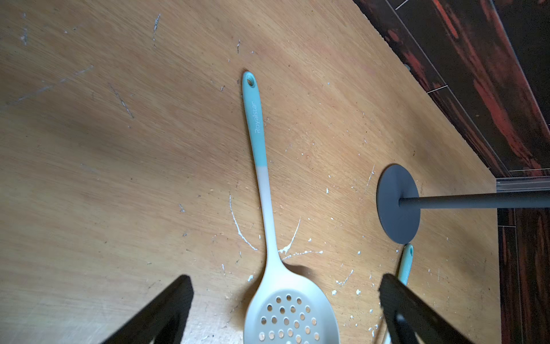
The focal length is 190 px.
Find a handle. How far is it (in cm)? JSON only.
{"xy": [251, 93], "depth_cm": 22.5}
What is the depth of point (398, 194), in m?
0.36
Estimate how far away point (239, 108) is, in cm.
22.9
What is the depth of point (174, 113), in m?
0.19
